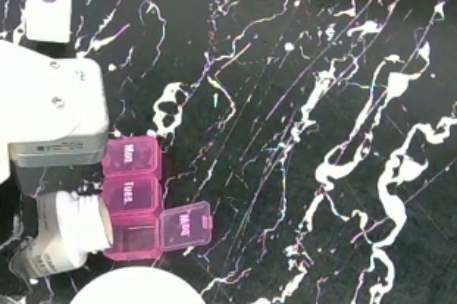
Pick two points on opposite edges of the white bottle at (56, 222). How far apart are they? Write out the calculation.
Physical size ~ 4.8 cm
Edge pixels: (50, 194), (66, 270)
Size in the image = sqrt((66 - 50)**2 + (270 - 194)**2) = 78 px
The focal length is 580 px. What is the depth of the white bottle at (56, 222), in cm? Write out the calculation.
Distance from the camera = focal length * physical size / size in the image = 580 * 4.8 / 78 = 35.7 cm
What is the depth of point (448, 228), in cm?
35.4
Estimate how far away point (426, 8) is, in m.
0.393
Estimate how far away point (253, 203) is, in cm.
39.3
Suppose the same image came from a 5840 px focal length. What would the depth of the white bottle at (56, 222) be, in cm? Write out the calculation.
Distance from the camera = focal length * physical size / size in the image = 5840 * 4.8 / 78 = 359.4 cm
